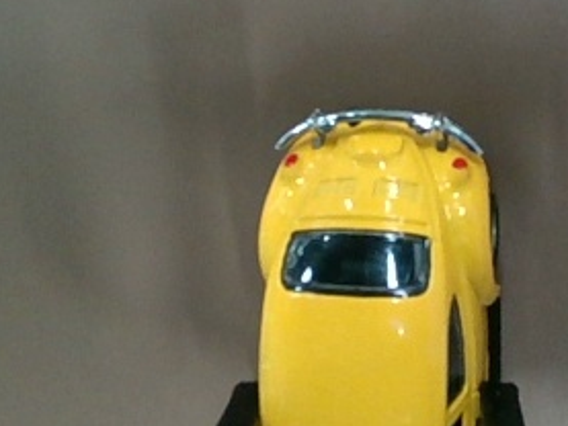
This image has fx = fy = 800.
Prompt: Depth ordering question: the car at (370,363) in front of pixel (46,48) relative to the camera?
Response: yes

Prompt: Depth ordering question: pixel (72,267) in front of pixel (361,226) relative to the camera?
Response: no

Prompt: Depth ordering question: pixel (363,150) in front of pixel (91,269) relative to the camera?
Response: yes

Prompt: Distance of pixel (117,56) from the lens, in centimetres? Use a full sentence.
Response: Seen from the camera, pixel (117,56) lies at a depth of 17.3 centimeters.

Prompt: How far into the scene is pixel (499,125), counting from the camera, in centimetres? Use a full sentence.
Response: The camera is separated from pixel (499,125) by 15.2 centimeters.

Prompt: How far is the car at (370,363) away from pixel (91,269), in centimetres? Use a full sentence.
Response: The real-world distance between the car at (370,363) and pixel (91,269) is approximately 8.2 centimeters.

